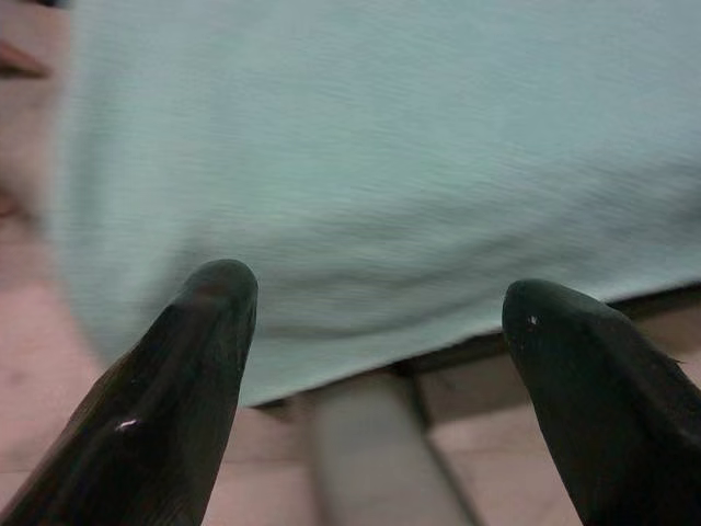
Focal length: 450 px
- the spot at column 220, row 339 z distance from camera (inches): 2.9
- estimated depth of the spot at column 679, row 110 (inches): 7.1
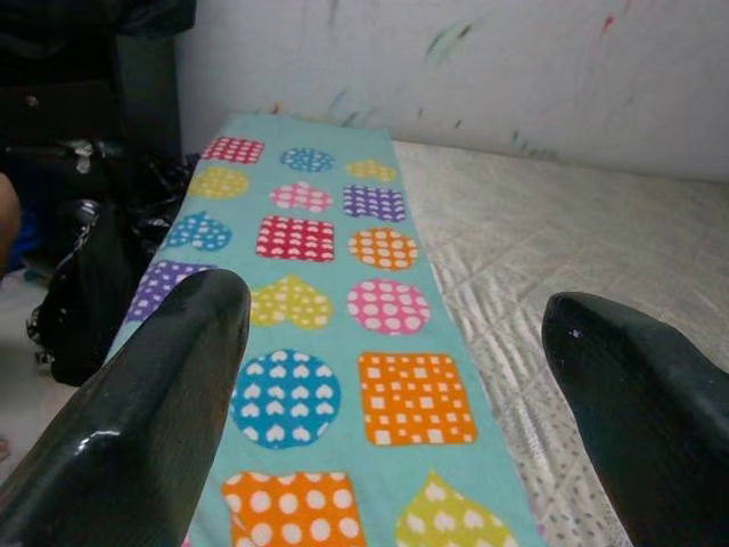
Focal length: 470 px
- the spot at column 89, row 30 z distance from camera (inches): 31.2
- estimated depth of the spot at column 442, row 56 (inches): 48.2
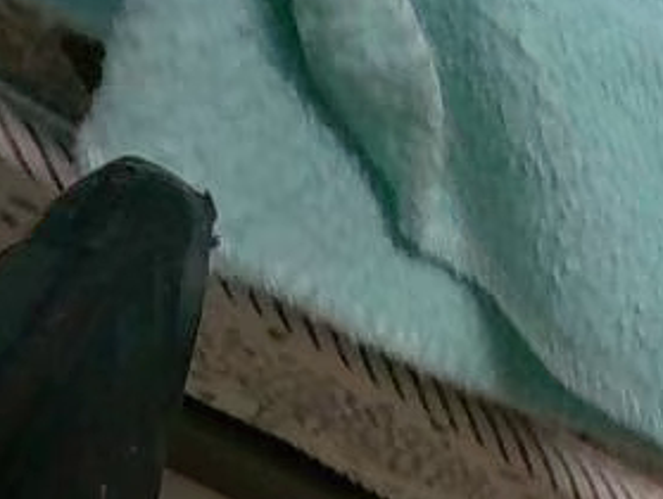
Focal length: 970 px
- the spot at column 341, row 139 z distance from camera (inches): 4.6
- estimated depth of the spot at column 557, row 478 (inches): 8.7
